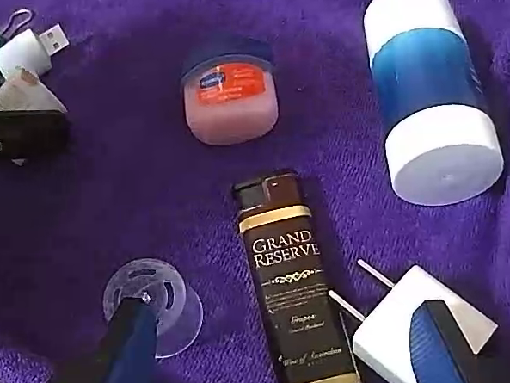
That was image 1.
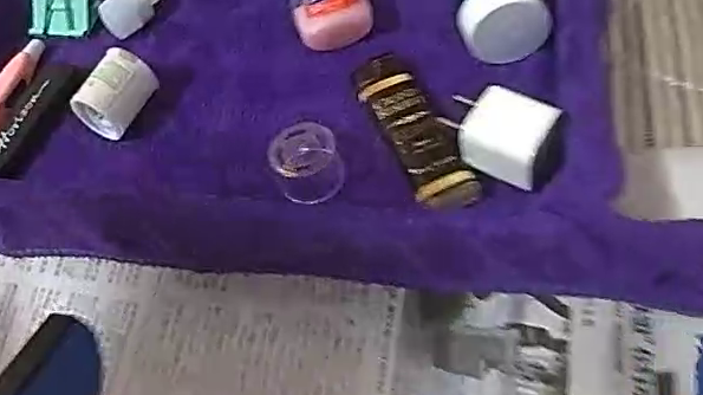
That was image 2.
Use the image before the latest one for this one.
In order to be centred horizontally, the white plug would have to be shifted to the left.
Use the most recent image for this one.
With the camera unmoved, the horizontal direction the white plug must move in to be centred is left.
